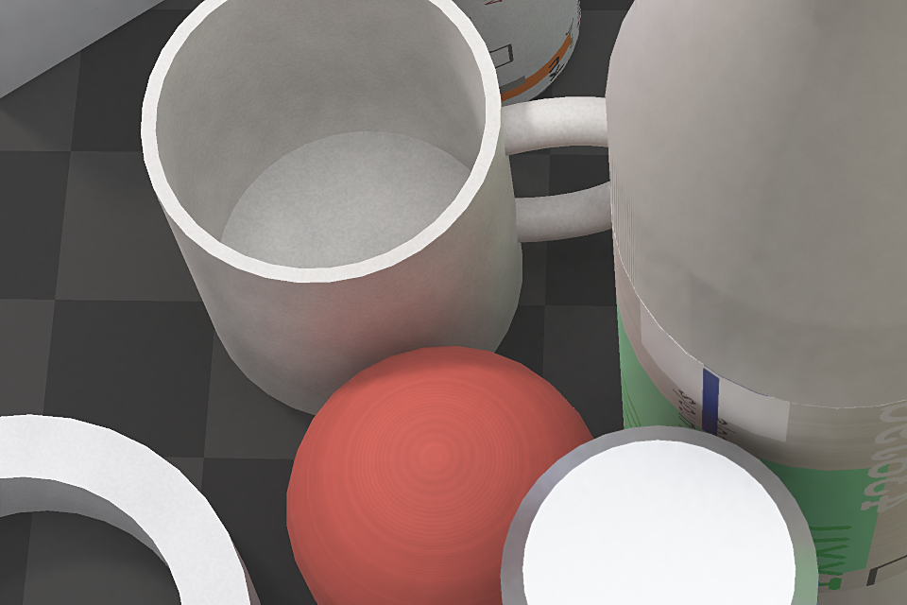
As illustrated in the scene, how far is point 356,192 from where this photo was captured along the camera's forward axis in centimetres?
62.0

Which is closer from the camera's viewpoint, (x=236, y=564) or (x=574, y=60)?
(x=236, y=564)

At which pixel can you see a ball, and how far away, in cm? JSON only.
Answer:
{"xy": [422, 476], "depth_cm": 52.7}

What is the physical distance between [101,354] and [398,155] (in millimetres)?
82

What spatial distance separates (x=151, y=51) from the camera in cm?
64.2

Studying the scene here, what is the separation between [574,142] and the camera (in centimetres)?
55.0

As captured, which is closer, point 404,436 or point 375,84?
point 404,436

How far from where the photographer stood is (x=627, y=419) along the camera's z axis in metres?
0.53

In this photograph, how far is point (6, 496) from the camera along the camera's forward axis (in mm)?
590

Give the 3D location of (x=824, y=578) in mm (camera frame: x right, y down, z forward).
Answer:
(73, 54, 529)

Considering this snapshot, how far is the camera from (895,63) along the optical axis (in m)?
0.37

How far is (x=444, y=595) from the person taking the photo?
529 mm

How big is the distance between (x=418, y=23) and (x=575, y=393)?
94 mm

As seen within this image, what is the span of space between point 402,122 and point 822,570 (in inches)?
6.15

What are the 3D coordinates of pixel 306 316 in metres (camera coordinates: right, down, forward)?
(-0.030, 0.003, 0.545)

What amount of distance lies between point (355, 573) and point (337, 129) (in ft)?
0.43

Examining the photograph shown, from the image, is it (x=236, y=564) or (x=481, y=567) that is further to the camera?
(x=236, y=564)

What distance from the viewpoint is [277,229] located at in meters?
0.62
